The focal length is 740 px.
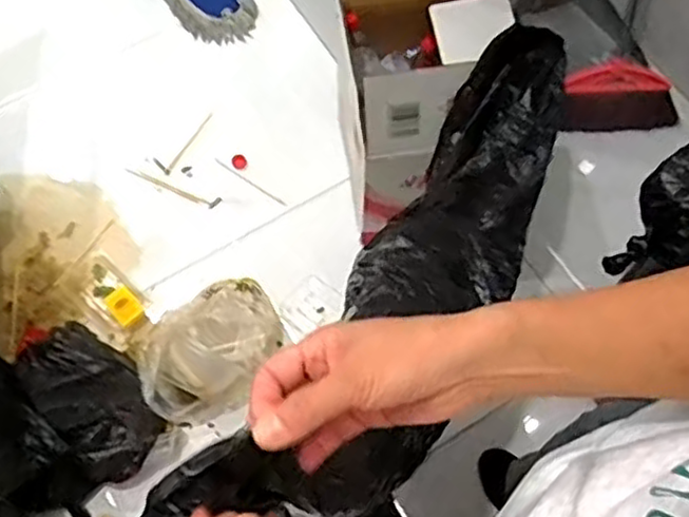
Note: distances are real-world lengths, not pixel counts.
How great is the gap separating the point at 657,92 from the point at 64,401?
1.452 metres

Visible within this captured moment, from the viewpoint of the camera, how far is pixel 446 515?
1.447 meters

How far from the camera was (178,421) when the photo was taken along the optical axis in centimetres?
146.8

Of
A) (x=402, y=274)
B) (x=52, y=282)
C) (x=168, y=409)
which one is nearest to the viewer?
(x=402, y=274)

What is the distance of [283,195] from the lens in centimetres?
172.8

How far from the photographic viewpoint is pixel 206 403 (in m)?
1.457

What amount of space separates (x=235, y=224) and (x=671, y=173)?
106.4cm

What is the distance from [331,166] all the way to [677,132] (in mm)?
809

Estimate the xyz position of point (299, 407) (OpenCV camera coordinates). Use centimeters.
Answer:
(-2.4, 7.8, 38.5)

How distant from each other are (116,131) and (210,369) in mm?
709

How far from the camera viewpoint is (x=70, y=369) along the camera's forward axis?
4.690 ft

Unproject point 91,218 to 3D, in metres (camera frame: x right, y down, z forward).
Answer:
(-0.576, -0.090, 1.677)

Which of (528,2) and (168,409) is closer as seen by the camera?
(168,409)

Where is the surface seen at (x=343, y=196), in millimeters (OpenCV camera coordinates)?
(-3, -143, 1710)

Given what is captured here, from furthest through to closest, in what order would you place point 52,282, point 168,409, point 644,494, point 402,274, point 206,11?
point 206,11 → point 52,282 → point 168,409 → point 402,274 → point 644,494

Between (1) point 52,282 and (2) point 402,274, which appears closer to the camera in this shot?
(2) point 402,274

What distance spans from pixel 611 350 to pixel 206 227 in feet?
4.603

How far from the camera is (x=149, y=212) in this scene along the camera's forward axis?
1.704 m

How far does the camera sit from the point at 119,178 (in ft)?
5.655

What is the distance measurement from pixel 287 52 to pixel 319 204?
0.409 meters

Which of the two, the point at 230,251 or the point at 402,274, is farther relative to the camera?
the point at 230,251

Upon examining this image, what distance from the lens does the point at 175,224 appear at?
1709 millimetres

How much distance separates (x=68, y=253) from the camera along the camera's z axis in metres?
1.633
